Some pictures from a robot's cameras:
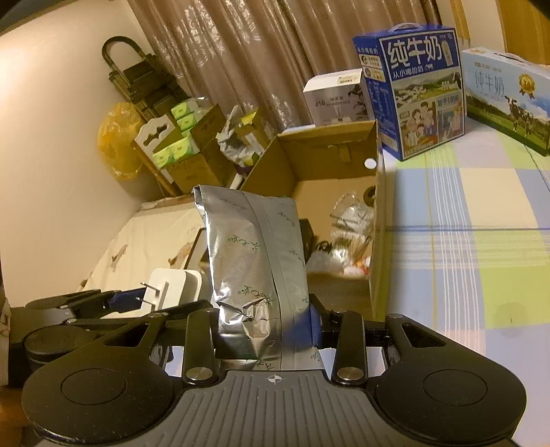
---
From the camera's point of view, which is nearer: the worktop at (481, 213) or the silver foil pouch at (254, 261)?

The silver foil pouch sits closer.

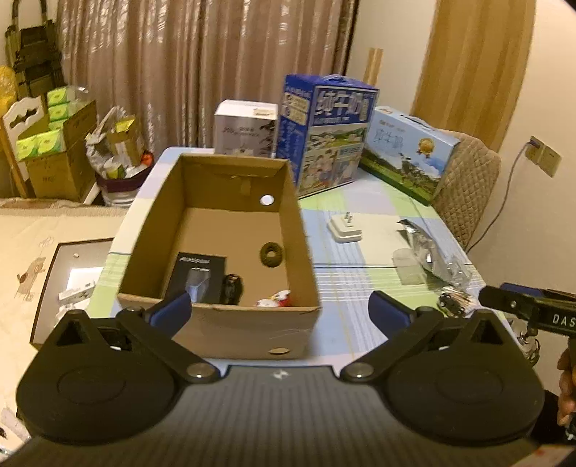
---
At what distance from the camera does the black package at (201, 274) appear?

It's roughly 37.3 cm from the lens.

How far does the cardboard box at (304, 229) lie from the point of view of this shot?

35.5 cm.

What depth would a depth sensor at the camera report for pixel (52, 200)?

It's roughly 86.3 cm from the lens.

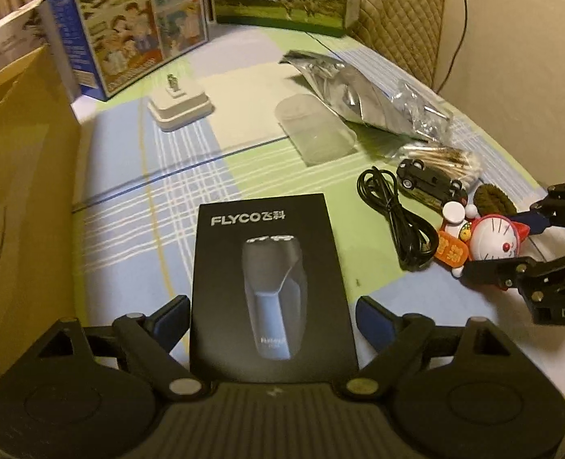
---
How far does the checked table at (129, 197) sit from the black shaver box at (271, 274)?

Approximately 17.6 cm.

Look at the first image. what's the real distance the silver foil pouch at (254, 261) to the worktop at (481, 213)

That's roughly 43.4 cm.

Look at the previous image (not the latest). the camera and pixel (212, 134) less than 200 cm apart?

Yes.

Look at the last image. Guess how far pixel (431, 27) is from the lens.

66.6 cm from the camera.

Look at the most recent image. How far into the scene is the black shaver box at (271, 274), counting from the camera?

The camera is 14.4 cm from the black shaver box at (271, 274).

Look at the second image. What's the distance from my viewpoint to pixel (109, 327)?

7.5 cm or so.

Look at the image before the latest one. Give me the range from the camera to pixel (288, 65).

It's roughly 132.6 cm from the lens.

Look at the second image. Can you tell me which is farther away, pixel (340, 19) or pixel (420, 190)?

Pixel (340, 19) is the more distant one.

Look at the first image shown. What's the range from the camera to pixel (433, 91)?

39.6 cm.

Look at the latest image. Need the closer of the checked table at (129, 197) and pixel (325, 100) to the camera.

The checked table at (129, 197), it seems.

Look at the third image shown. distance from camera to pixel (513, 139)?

64.6 cm, roughly.

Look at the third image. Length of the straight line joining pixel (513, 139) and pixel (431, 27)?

Approximately 40.4 cm.

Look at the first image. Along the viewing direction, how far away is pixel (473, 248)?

I'd say 31.2 cm.

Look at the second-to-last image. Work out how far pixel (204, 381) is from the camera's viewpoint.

Somewhere near 5.6 cm.

